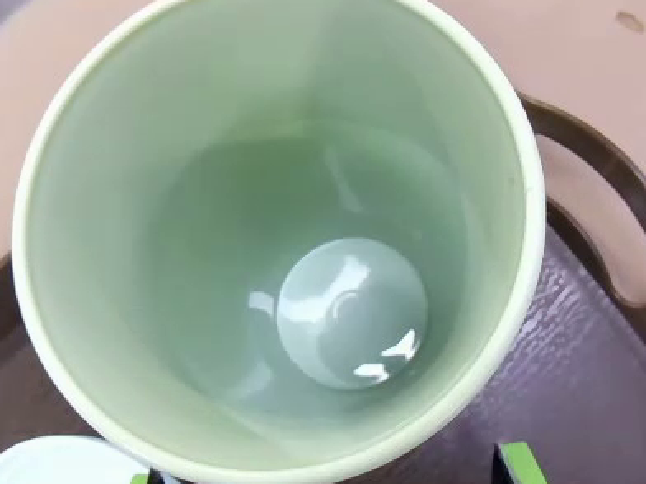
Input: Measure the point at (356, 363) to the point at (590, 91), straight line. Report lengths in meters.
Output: 0.178 meters
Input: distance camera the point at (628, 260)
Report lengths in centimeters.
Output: 24.9 centimeters
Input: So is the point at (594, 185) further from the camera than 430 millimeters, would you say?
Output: no
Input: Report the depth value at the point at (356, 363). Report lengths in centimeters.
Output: 20.6 centimeters
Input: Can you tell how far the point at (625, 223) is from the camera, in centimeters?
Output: 25.3 centimeters
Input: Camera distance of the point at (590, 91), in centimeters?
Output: 26.7 centimeters
